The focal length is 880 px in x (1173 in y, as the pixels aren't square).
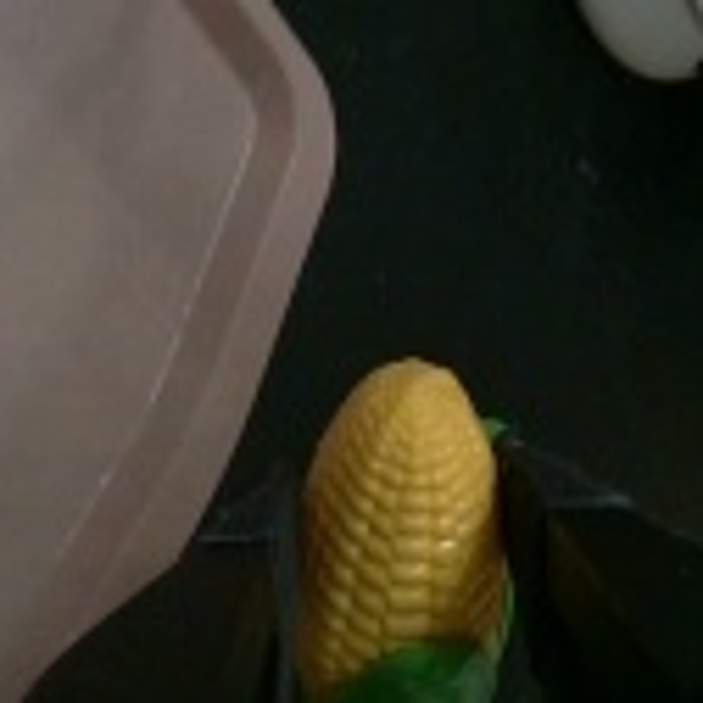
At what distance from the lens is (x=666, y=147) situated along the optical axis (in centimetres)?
36.9

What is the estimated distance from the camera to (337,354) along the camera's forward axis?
0.275 metres

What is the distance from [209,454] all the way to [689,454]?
23.8 cm

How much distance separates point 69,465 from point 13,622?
3.2 cm

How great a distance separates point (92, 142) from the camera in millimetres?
228

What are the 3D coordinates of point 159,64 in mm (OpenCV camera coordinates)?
(-52, -58, 238)

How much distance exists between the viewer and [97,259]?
0.752 ft

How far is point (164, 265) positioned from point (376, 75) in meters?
0.088

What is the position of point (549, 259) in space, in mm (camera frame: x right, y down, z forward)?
(75, -26, 330)

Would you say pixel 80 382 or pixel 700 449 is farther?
pixel 700 449

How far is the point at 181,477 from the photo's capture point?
0.773ft

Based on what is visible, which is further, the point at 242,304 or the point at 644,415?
the point at 644,415

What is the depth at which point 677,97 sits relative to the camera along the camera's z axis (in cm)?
37.4

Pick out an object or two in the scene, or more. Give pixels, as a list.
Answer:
- corn (398, 566)

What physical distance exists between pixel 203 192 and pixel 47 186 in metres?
0.043

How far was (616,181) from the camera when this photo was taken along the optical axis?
0.351 metres

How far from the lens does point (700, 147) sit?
0.383 metres
